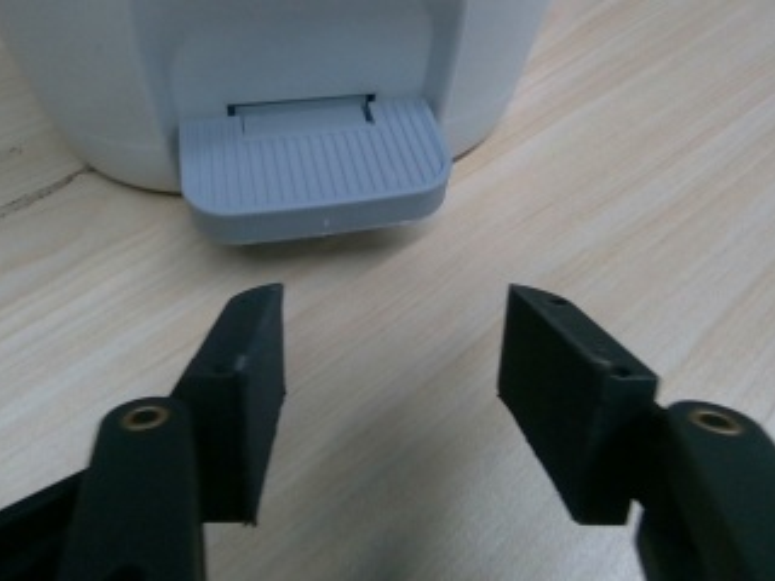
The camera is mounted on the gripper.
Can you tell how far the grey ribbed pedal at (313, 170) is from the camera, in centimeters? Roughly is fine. 13
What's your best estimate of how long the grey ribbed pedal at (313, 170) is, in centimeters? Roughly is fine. 7
